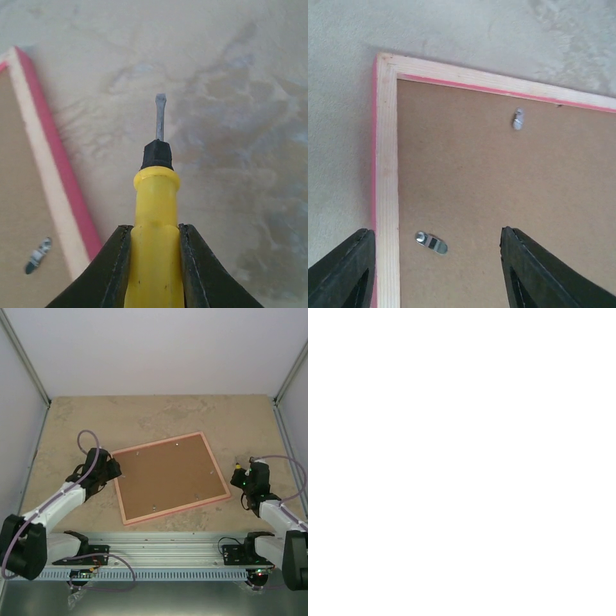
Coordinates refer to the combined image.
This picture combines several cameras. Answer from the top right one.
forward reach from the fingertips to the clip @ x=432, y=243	6.2 centimetres
